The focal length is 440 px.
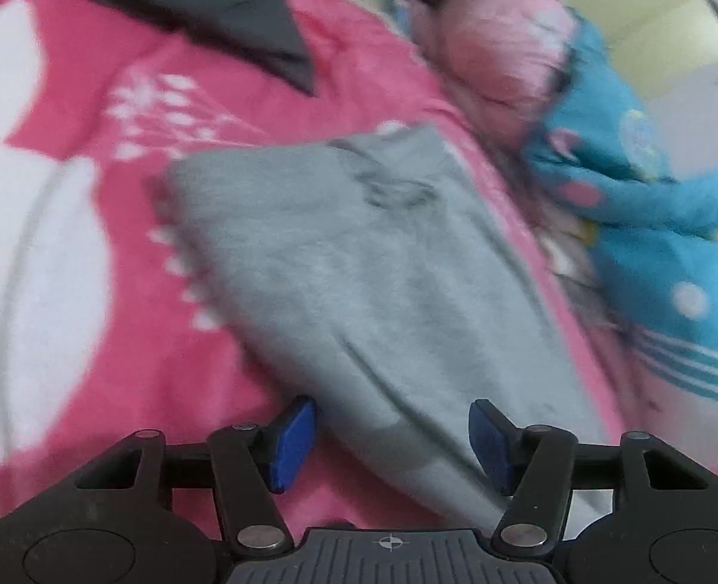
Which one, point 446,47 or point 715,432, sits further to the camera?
point 446,47

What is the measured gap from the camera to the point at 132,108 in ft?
0.539

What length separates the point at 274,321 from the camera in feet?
0.499

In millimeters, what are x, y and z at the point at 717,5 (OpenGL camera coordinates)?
(2014, 1701, -1508)

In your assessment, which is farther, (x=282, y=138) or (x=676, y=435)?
(x=676, y=435)

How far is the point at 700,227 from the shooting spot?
0.603 metres

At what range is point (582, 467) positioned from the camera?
0.085 m

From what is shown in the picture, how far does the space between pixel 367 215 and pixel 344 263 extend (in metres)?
0.045

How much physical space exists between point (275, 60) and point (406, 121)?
224 mm

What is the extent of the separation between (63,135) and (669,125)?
2.856 meters

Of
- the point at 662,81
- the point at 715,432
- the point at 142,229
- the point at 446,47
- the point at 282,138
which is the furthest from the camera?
the point at 662,81

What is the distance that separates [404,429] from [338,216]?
104 millimetres

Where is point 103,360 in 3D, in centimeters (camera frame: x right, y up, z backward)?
(-7.7, -2.0, -11.7)

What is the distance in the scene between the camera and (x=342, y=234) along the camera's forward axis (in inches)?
8.17

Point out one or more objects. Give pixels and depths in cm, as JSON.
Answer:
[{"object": "sweatpants", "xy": [361, 270], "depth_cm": 21.0}]

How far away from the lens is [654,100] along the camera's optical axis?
67.39 inches

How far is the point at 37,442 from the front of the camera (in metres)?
0.090

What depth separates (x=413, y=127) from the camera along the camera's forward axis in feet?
1.326
